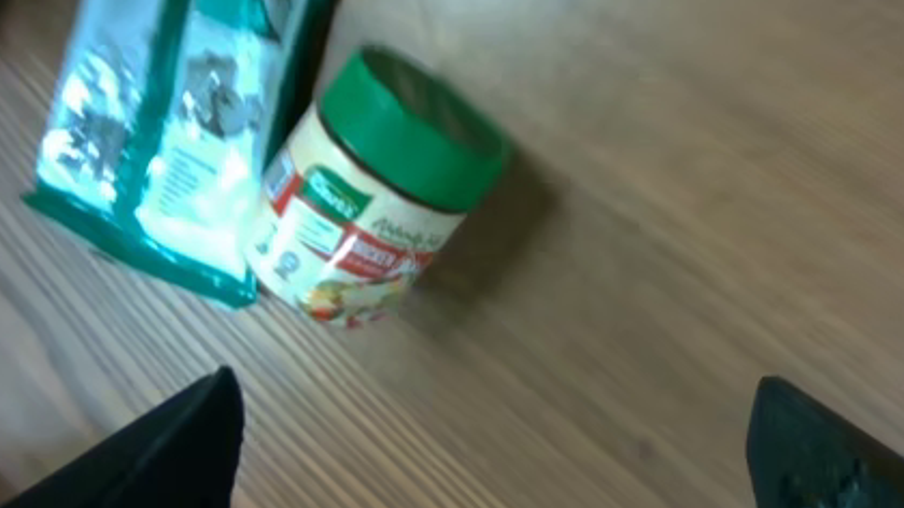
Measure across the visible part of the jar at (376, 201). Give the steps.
Physical size ~ 6.3 cm
Edge pixels: (292, 134), (436, 250)
Apparent size = sqrt((436 - 292)**2 + (250 - 134)**2) = 185 px
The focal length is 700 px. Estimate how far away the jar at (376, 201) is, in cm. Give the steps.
Depth = focal length * physical size / apparent size = 700 * 6.3 / 185 = 23.8 cm
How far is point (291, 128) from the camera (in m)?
0.304
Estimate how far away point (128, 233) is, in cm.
32.9
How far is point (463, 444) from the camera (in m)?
0.287
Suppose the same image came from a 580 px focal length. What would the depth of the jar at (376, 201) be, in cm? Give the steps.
Depth = focal length * physical size / apparent size = 580 * 6.3 / 185 = 19.8 cm
